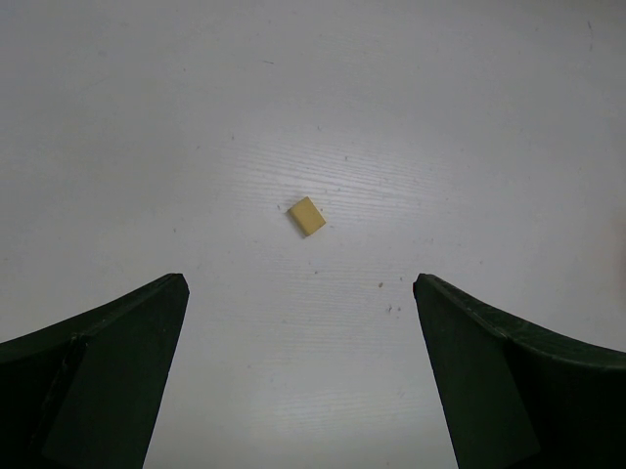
Prompt: i need the depth for the tan eraser @ <307, 216>
Give it in m.
Response: Approx. 0.366 meters

Prompt: From this vantage point, how far off is pixel <566, 183>? Give it in m.
Response: Approx. 0.481 meters

Prompt: i need the depth for the table @ <469, 117>
Give it in m.
Response: Approx. 0.446 meters

Prompt: How far back from the lens is pixel <138, 213>? Give it in m.
Response: Approx. 0.333 meters

Prompt: What's the distance from my viewpoint to pixel <221, 103>? Give it in m.
Response: Approx. 0.363 meters

Prompt: how far between the table @ <469, 117> and the tan eraser @ <307, 216>
Give it in m.
Response: Approx. 0.238 meters

